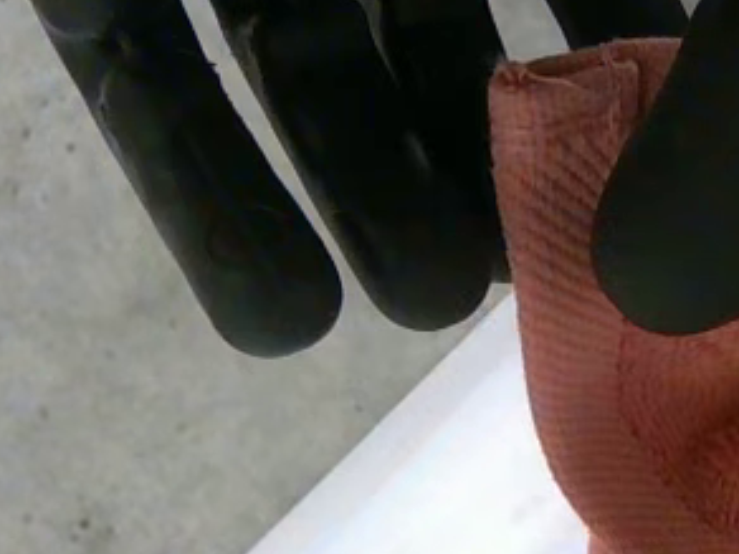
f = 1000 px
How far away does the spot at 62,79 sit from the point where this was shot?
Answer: 68.4 centimeters from the camera.
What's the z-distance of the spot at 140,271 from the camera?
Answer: About 66.0 centimeters.
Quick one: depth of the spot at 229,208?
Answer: Approximately 12.8 centimeters.
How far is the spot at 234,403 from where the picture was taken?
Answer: I'd say 65.6 centimeters.
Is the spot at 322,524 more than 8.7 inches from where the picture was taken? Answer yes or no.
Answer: yes
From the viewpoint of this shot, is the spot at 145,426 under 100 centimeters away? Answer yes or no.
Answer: yes
